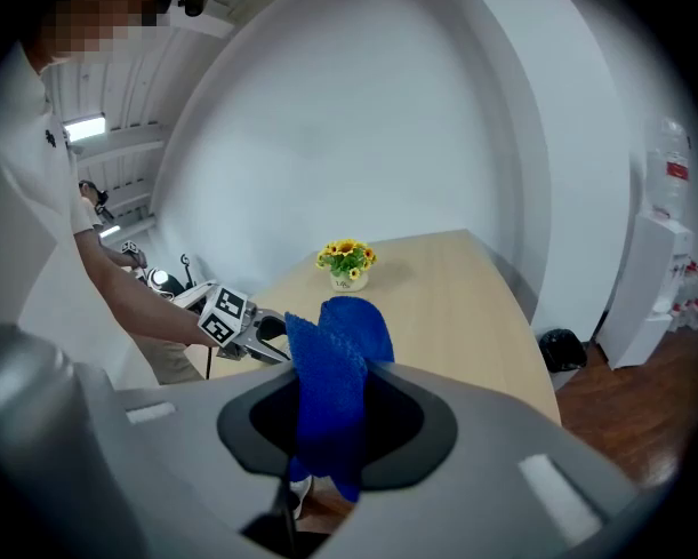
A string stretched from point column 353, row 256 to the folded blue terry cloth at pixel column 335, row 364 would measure 44.0 centimeters.
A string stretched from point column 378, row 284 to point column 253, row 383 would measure 52.7 centimeters.
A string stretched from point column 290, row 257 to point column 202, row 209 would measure 146.2 centimeters.
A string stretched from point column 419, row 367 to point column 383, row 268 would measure 44.2 centimeters.
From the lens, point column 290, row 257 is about 139.2 centimeters away.
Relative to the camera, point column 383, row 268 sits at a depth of 67.2 centimeters.
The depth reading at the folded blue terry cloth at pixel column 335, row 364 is 8.6 centimeters.
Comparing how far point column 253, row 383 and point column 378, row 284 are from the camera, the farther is point column 378, row 284.
